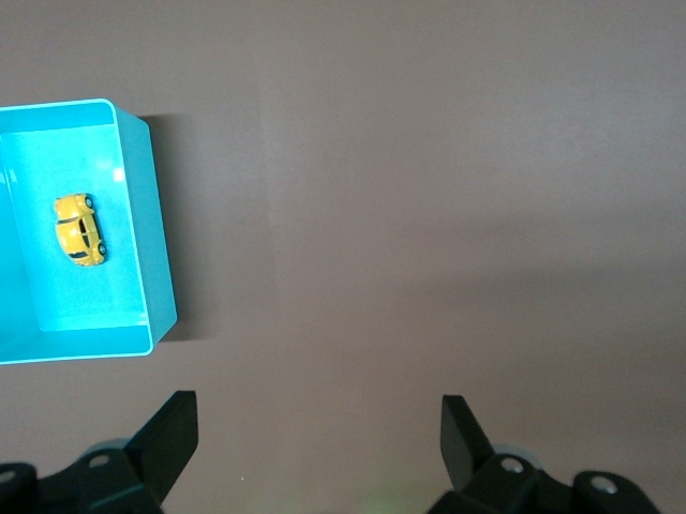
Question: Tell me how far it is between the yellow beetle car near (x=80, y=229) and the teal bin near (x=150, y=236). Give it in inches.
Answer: 4.4in

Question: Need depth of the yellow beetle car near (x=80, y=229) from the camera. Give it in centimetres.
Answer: 58.1cm

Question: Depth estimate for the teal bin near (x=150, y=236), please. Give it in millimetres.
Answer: 561mm

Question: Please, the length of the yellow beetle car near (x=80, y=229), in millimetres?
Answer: 101mm

